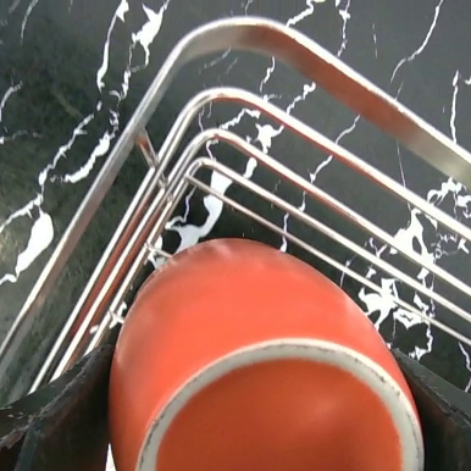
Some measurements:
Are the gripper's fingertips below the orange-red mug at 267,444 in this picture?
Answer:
no
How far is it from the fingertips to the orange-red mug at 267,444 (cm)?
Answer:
approximately 5.9 centimeters
